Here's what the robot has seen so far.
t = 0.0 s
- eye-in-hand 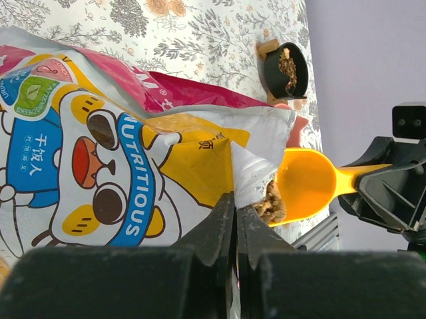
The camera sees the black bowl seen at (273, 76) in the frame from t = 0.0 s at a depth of 0.62 m.
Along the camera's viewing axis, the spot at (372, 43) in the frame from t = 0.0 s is 0.71 m out.
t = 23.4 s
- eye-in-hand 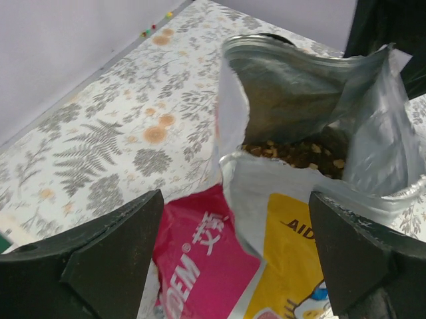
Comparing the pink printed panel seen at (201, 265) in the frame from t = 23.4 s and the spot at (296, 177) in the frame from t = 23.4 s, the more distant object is the pink printed panel seen at (201, 265) in the frame from t = 23.4 s.
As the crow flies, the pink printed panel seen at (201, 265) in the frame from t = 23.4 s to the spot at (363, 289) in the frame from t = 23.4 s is 0.17 m.
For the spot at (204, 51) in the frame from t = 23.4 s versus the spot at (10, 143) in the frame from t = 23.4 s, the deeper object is the spot at (204, 51) in the frame from t = 23.4 s.
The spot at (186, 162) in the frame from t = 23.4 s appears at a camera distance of 0.50 m.
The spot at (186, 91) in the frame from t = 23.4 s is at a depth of 0.60 m.
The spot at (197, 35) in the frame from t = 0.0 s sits 0.52 m from the camera.
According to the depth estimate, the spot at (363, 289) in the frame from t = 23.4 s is 0.08 m from the camera.
